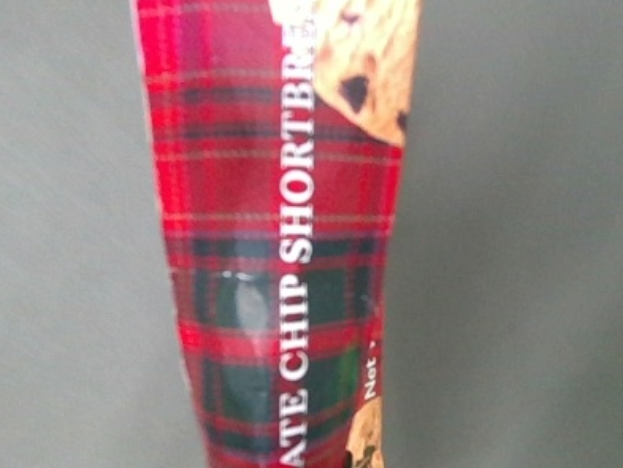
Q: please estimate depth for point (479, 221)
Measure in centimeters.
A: 32.3 centimeters
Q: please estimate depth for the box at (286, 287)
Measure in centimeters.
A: 8.2 centimeters
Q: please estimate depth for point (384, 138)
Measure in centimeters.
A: 8.7 centimeters
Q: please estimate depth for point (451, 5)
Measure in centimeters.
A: 30.6 centimeters
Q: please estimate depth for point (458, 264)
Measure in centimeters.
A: 32.4 centimeters
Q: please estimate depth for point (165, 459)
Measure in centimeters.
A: 31.5 centimeters
